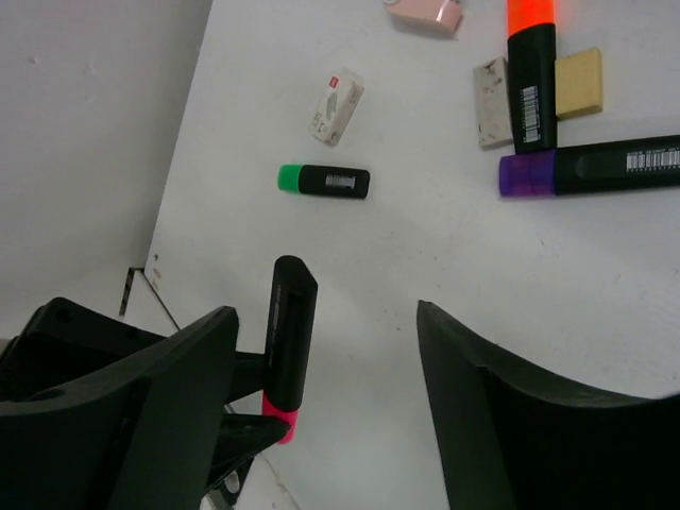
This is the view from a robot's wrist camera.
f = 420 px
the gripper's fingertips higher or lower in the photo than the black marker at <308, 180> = lower
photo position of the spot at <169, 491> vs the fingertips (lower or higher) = lower
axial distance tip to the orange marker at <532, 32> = 7 inches
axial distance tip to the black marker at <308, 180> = 8 inches
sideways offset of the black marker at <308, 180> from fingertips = 1 inch to the left
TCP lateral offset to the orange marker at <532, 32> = 5 inches to the right
